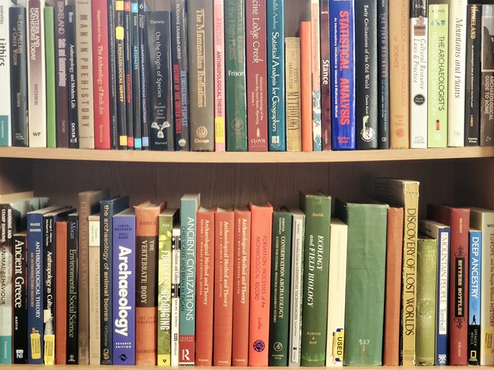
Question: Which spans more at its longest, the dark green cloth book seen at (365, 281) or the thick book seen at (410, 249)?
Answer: thick book

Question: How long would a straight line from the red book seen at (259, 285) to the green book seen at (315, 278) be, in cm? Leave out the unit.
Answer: 8.6

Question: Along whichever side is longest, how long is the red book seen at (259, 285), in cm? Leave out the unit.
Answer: 24.3

